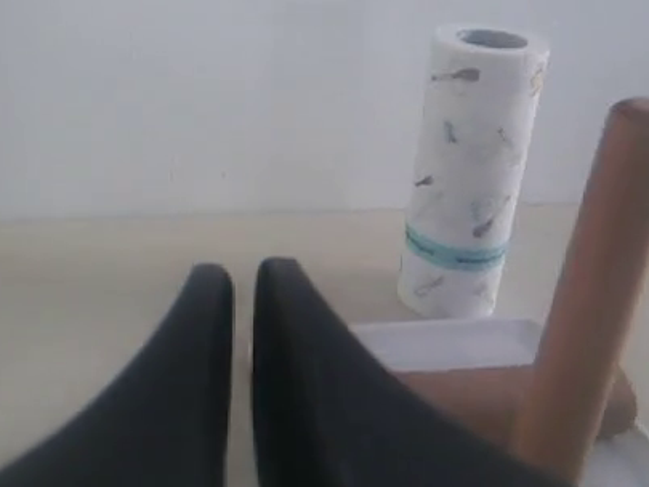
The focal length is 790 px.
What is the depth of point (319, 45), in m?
0.744
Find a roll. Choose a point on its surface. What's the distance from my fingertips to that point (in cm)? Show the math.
Where the fingertips would meet: at (252, 353), depth ≈ 12.0 cm
Roll: at (486, 76), depth ≈ 56.2 cm
Forward = object depth - fingertip depth = 56.2 - 12.0 = 44.2 cm
Right of the fingertips ≈ 17.2 cm
Down from the fingertips ≈ -8.0 cm
Total distance = √(forward² + right² + down²) = √(44.2² + 17.2² + (-8.0)²) = 48.1 cm
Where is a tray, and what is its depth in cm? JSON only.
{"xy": [632, 471], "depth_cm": 52.9}
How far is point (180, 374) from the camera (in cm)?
8.2
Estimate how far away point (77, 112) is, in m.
0.732
